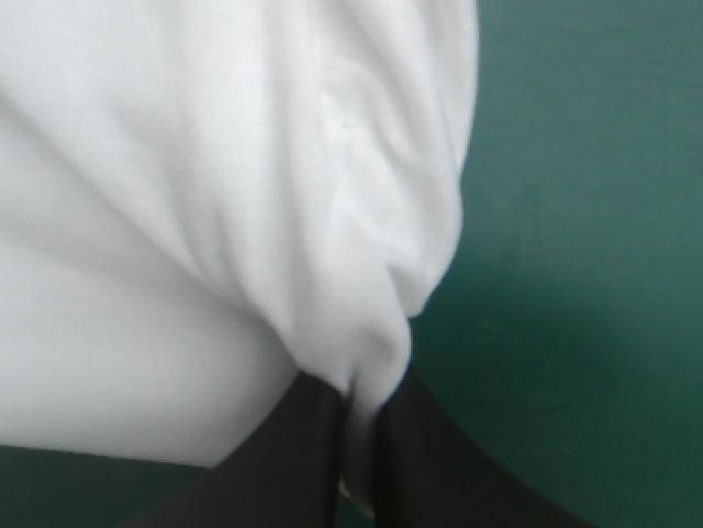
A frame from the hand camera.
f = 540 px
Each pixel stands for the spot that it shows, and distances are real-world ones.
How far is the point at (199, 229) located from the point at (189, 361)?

Around 3.0 centimetres

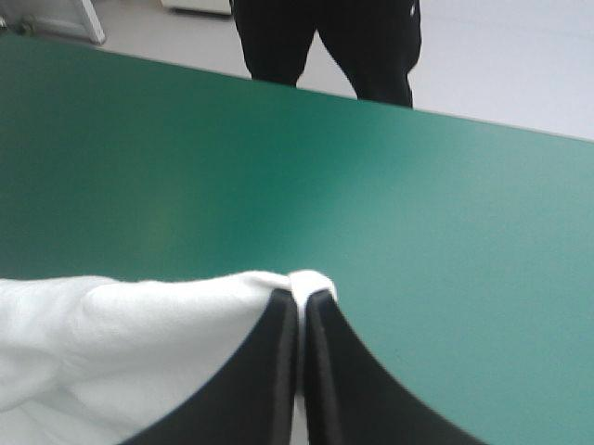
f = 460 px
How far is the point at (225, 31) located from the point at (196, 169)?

Around 181.7 centimetres

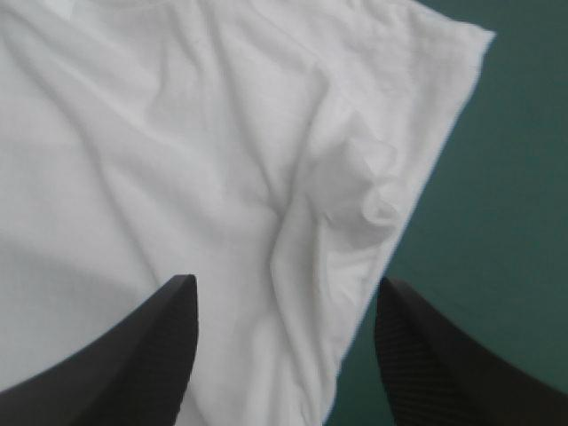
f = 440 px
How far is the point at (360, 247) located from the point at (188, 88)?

Around 12.4 centimetres

